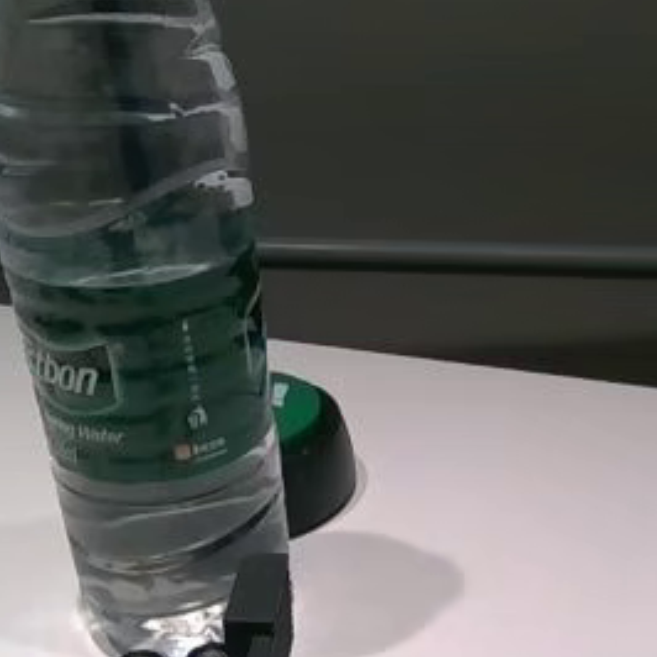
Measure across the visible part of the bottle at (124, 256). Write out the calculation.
Physical size ≈ 5.9 cm
Edge pixels: (6, 272), (253, 239)
Size in pixels = sqrt((253 - 6)^2 + (272 - 239)^2) = 249 px
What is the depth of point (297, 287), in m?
0.945
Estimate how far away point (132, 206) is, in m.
0.218
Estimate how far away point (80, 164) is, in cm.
21.2
